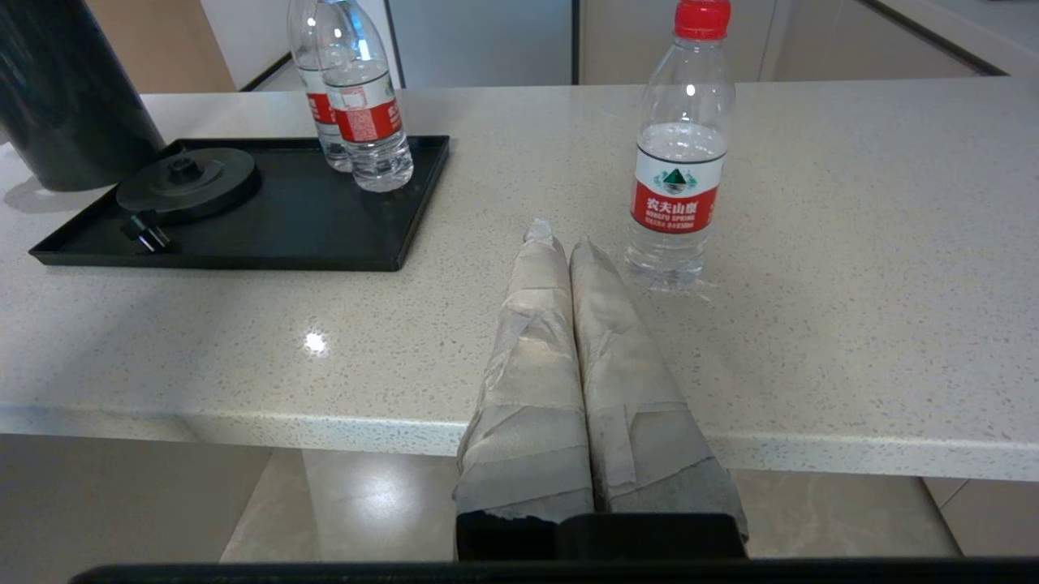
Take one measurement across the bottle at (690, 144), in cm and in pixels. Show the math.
Real span ≈ 5.8 cm
Edge pixels: (637, 138), (726, 149)
Apparent span = √((726 − 637)² + (149 − 138)²) = 90 px
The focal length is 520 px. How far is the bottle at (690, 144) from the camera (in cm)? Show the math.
Distance from the camera = focal length × real span ÷ apparent span = 520 × 5.8 ÷ 90 = 33.5 cm
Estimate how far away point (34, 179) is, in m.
0.626
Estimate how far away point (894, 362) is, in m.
0.360
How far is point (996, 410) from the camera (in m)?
0.331
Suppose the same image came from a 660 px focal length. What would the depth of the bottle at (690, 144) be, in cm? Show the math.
Distance from the camera = focal length × real span ÷ apparent span = 660 × 5.8 ÷ 90 = 42.5 cm
